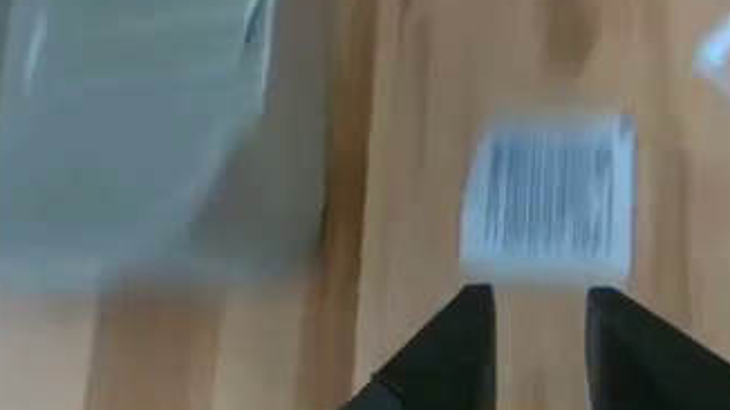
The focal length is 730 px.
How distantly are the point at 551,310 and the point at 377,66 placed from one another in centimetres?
9.9

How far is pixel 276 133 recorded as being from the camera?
0.194 meters

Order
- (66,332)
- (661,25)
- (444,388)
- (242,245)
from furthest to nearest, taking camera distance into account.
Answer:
(66,332) → (661,25) → (242,245) → (444,388)

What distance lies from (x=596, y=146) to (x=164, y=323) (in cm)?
14.7

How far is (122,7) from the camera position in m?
0.275

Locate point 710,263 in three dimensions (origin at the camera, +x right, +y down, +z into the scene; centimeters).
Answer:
(9.8, 1.7, 19.4)

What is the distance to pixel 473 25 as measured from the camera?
0.237m

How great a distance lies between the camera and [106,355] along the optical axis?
246 millimetres

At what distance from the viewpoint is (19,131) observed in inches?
10.29

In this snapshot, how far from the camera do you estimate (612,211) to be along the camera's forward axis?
0.206 meters

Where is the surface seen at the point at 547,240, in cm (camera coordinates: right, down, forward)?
(5.4, 1.1, 21.0)

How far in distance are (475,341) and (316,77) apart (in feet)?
0.533

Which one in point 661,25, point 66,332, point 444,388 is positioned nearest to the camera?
point 444,388

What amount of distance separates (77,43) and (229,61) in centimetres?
5.9

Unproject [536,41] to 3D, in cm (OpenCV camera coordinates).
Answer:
(5.6, -5.3, 22.8)

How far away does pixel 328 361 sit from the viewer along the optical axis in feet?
0.728

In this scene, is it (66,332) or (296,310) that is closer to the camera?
(296,310)

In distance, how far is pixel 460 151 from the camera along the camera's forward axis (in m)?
0.226

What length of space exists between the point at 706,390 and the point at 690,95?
16.3 cm

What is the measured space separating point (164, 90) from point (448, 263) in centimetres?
11.3

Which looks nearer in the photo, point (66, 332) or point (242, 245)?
point (242, 245)

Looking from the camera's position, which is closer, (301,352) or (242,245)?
(242,245)

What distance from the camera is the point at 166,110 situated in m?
0.252
